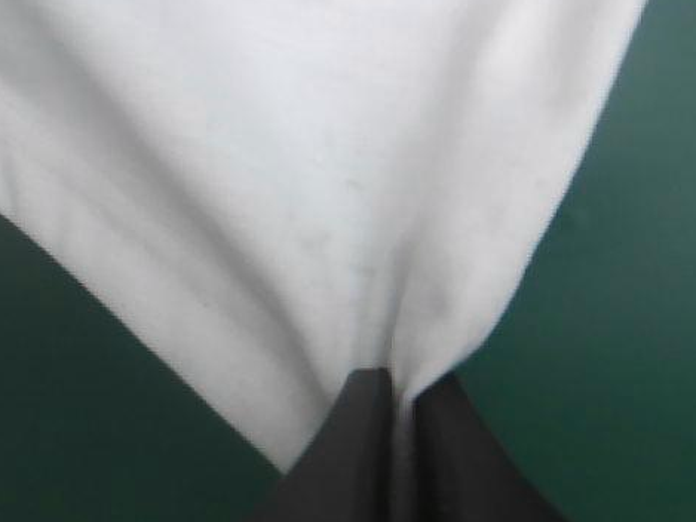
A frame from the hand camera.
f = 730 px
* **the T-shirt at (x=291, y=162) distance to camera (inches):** 5.8
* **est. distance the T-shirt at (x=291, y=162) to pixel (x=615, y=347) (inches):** 3.5
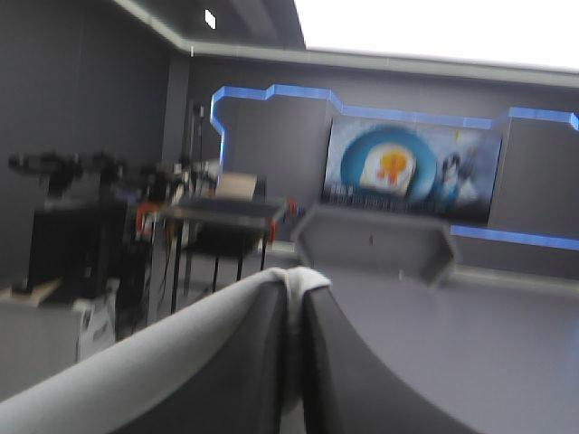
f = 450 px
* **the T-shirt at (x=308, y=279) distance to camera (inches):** 4.6
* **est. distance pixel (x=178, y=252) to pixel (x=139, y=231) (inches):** 11.5
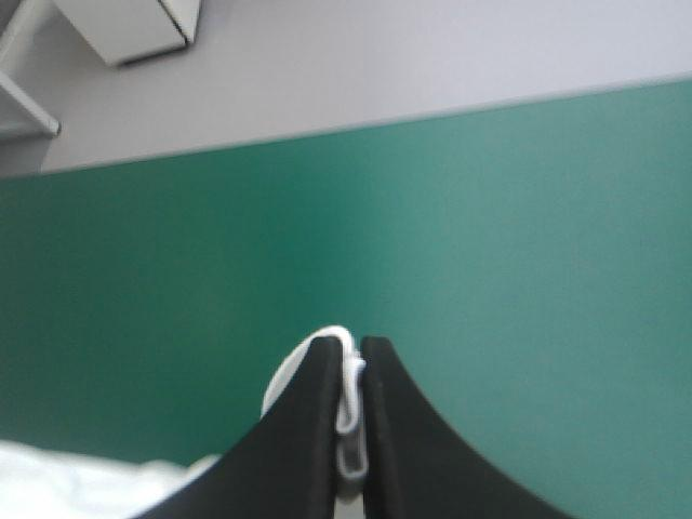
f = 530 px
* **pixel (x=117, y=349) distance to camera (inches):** 14.6
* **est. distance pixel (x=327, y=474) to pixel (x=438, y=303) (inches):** 10.0
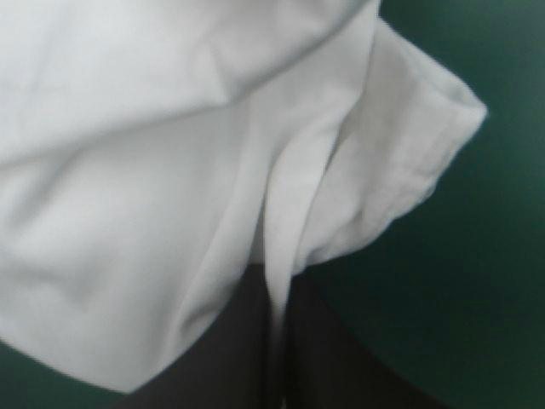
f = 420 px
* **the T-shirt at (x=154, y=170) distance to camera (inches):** 4.6
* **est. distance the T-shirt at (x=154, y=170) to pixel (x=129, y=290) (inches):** 1.5
